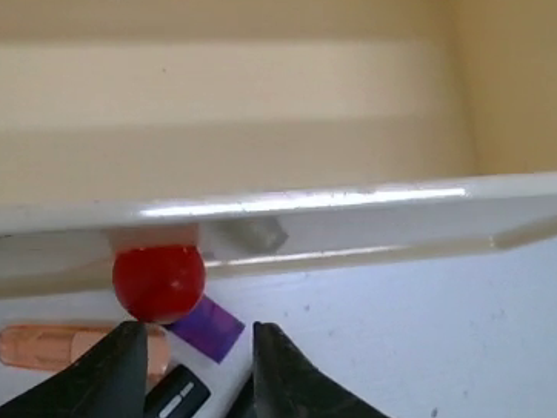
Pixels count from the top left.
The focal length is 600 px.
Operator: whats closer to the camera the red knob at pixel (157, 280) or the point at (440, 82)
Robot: the red knob at pixel (157, 280)
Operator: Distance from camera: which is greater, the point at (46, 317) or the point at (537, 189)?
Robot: the point at (46, 317)
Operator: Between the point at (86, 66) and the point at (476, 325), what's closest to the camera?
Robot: the point at (86, 66)
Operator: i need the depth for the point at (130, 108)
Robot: 0.168m
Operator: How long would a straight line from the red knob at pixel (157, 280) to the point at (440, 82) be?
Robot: 0.121m
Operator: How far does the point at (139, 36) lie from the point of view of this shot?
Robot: 0.173m
